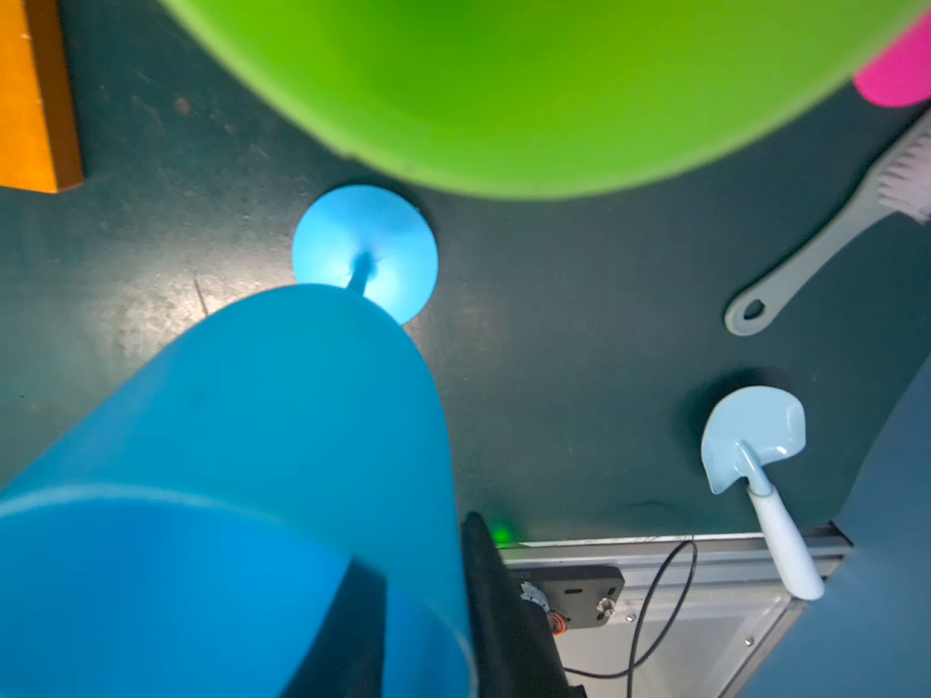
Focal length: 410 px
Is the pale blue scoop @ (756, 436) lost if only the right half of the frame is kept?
no

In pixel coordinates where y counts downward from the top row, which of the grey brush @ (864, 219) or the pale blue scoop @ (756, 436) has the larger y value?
the pale blue scoop

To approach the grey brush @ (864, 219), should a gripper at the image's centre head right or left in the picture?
right

